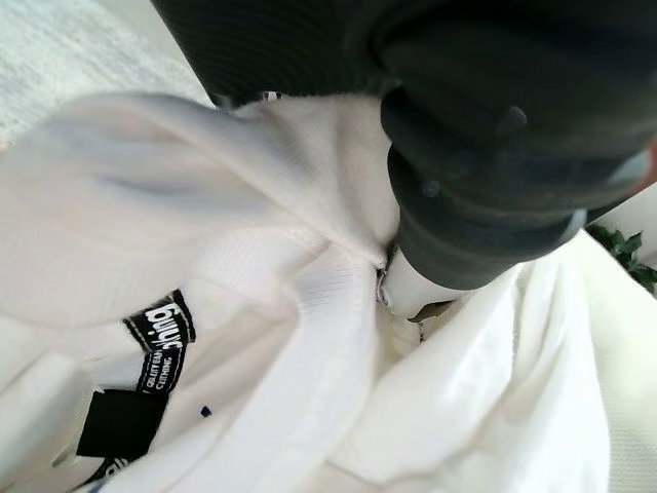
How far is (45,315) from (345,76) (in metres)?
0.101

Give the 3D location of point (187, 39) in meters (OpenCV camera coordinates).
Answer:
(-0.033, -0.051, 0.072)

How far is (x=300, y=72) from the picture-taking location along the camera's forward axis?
7.3cm

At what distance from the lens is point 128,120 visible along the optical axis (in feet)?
0.270

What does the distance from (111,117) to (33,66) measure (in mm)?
795

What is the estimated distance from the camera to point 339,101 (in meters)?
0.082

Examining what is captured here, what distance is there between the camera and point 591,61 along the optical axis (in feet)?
0.127

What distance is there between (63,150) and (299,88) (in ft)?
0.196

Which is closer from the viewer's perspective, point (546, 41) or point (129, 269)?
point (546, 41)

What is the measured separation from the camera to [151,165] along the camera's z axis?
3.29 inches

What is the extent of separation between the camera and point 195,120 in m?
0.082

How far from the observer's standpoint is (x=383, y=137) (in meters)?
0.081

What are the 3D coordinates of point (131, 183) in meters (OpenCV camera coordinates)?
(-0.052, -0.021, 0.082)

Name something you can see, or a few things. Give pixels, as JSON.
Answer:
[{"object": "black label", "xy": [161, 336]}]

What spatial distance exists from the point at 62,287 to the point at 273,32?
0.276ft

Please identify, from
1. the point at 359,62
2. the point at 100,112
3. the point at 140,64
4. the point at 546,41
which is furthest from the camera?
the point at 140,64

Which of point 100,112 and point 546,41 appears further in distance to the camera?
point 100,112

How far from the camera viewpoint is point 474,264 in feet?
0.238
